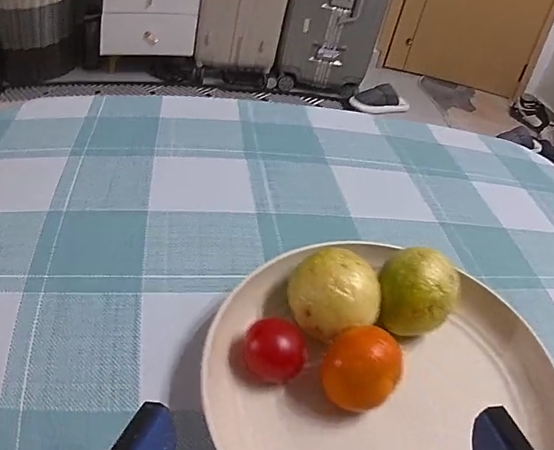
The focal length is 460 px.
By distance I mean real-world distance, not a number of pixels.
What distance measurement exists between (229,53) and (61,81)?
0.65 metres

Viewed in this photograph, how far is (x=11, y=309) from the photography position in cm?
23.1

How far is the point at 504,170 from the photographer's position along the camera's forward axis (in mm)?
489

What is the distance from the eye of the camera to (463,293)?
277mm

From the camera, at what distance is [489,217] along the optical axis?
1.310 ft

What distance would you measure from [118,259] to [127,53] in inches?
58.93

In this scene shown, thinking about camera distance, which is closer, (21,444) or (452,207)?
(21,444)

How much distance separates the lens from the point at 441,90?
6.943 ft

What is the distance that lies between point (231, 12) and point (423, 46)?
3.692 ft

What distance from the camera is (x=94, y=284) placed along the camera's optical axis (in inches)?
10.14

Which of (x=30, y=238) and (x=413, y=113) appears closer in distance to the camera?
(x=30, y=238)

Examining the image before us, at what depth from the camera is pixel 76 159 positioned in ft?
1.16

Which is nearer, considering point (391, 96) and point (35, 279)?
point (35, 279)

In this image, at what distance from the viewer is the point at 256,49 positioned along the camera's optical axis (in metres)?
1.62

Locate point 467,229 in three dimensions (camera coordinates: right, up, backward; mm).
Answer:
(166, -1, -375)

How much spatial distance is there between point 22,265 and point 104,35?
4.891 feet

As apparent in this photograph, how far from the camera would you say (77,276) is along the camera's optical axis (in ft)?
0.85

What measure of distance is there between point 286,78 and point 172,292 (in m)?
1.57

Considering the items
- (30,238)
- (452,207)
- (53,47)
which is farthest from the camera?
(53,47)

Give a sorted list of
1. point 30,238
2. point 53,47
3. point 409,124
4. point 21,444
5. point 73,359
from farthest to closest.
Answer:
point 53,47, point 409,124, point 30,238, point 73,359, point 21,444

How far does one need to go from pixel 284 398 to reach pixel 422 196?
253mm

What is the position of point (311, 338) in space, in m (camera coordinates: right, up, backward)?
(0.019, -0.061, -0.241)

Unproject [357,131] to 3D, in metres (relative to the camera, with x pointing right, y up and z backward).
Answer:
(0.083, 0.101, -0.476)
